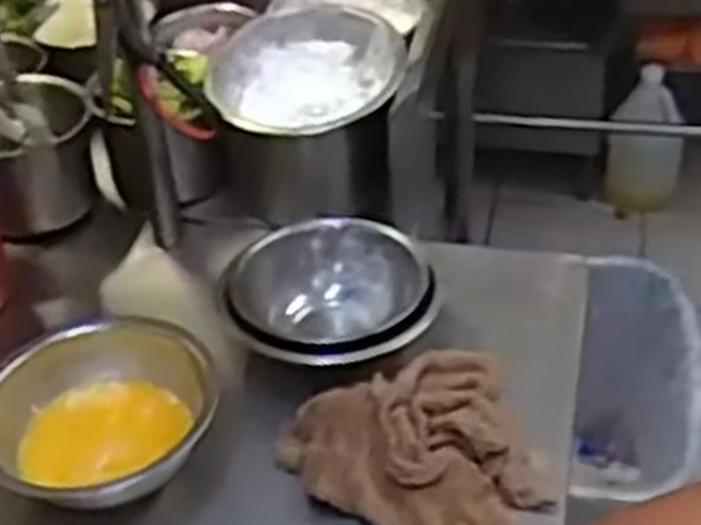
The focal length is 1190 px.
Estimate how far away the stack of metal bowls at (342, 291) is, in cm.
94.7
